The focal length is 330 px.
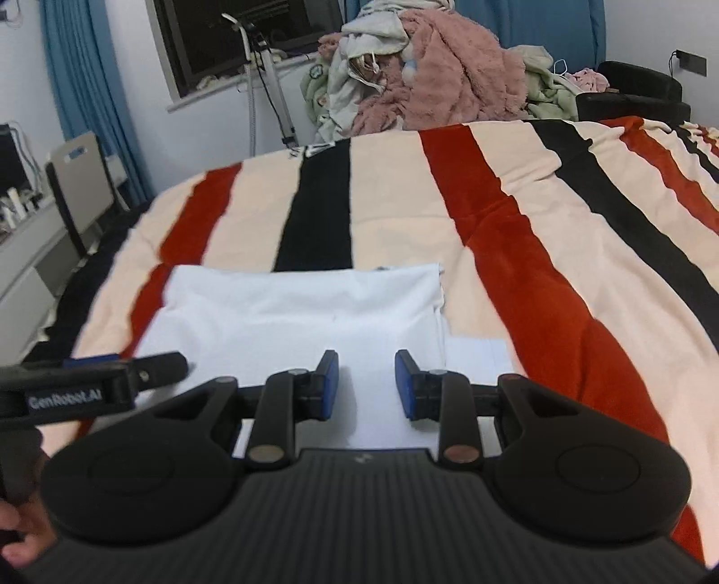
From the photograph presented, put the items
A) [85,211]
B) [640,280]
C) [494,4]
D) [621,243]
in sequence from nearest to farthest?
[640,280], [621,243], [85,211], [494,4]

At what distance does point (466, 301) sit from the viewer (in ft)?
0.824

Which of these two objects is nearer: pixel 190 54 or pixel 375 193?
pixel 375 193

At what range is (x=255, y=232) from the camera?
0.400m

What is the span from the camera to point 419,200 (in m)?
0.385

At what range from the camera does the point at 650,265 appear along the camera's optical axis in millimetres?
245

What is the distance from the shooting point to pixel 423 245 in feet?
1.025

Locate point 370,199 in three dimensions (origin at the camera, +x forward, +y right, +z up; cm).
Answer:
(39.6, 0.6, 9.5)

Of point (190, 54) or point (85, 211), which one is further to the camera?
point (190, 54)

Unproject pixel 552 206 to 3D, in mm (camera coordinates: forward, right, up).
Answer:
(351, 226, 87)

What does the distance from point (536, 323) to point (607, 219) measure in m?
0.213

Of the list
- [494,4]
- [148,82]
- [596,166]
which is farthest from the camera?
[148,82]

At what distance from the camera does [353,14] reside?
1.135m

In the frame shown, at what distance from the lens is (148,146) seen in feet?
4.803

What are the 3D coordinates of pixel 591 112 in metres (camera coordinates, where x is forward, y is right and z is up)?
(0.837, 0.768, 0.562)

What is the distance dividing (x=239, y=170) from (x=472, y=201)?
39.9cm

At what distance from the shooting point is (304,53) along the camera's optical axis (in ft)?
4.377

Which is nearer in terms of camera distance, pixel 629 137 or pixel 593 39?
pixel 629 137

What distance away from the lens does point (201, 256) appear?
388 mm

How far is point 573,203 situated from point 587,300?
172mm

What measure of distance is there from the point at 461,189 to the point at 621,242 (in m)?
0.206

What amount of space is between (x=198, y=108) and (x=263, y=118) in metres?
0.422

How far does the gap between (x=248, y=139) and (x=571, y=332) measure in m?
1.664
